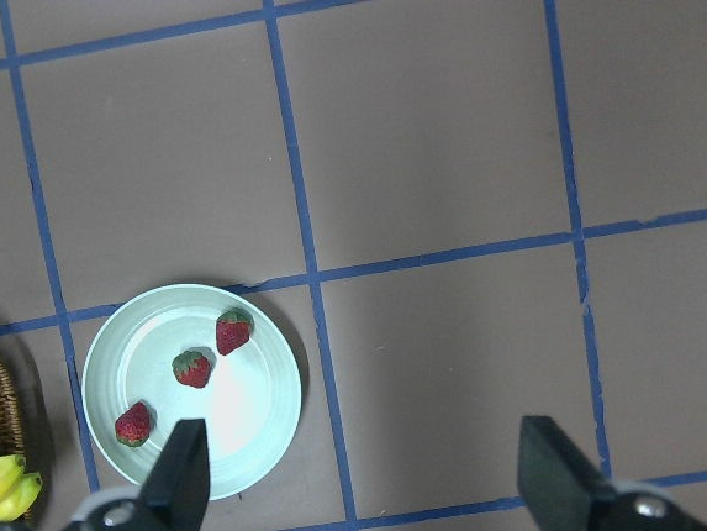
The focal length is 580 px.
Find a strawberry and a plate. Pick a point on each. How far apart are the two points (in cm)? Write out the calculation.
Strawberry: pixel (190, 364), depth ~ 50.5 cm
Plate: pixel (247, 404), depth ~ 53.1 cm
Difference in the image plane ~ 6.1 cm
Depth difference = 53.1 - 50.5 = 2.6 cm
Distance = sqrt(difference in the image plane**2 + depth difference**2) = sqrt(6.1**2 + 2.6**2) = 6.6 cm
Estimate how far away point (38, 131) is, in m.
0.522
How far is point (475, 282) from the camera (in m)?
0.517
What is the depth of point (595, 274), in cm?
51.2
